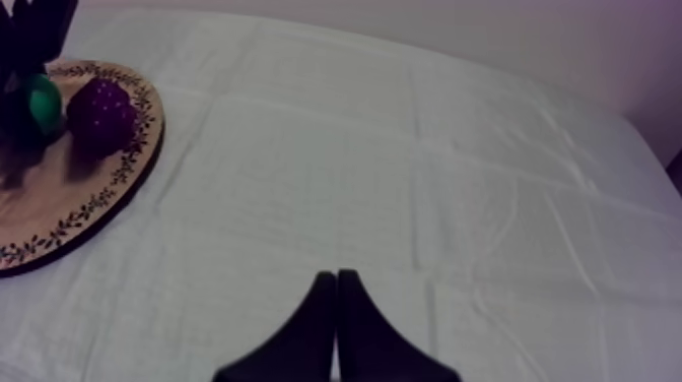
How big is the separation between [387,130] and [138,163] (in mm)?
269

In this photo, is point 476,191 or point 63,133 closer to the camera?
point 63,133

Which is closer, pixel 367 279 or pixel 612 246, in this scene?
pixel 367 279

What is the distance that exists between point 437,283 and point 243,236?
0.17 metres

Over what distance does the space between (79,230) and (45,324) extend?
0.08 metres

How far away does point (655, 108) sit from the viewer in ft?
2.21

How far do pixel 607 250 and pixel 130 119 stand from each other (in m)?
0.53

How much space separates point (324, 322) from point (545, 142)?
53.4cm

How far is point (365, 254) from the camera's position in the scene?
32.4 cm

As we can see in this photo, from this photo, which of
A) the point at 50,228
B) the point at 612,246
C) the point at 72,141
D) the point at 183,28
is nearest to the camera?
the point at 50,228

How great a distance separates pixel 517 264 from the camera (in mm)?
357

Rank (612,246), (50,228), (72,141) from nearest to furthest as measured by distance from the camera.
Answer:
(50,228) → (72,141) → (612,246)

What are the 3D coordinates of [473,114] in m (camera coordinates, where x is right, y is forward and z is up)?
(0.166, 0.519, 0.108)

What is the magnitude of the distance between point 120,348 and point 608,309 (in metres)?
0.45

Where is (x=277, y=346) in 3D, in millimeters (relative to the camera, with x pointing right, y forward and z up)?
(-14, 70, -29)

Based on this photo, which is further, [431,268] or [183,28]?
[183,28]

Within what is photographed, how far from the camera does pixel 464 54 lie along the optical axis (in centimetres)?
62.5

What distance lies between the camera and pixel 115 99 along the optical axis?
284 millimetres

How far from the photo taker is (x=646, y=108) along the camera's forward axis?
675mm

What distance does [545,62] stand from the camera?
24.58 inches

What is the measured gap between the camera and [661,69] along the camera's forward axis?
0.61 meters

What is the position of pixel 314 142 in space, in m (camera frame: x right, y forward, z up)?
(-0.039, 0.400, 0.051)

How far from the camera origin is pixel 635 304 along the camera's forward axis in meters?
0.36
